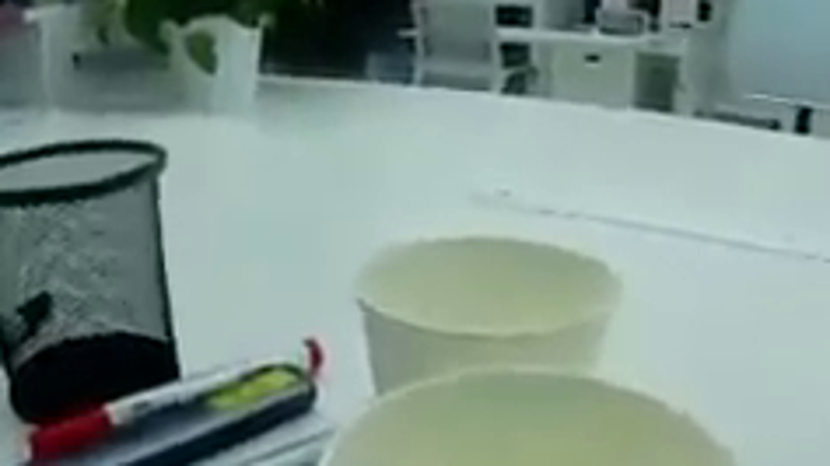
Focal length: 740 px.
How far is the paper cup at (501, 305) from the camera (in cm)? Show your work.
Real size ≈ 7.1 cm
Opposite edges: (364, 320), (618, 293)
Size in pixels = √((618 - 364)² + (320 - 293)²) = 255 px
Distance from the camera = focal length · real size / size in pixels = 740 · 7.1 / 255 = 20.6 cm
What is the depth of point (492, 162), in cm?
72.4
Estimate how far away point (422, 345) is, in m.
0.177
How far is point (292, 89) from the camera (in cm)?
121.4
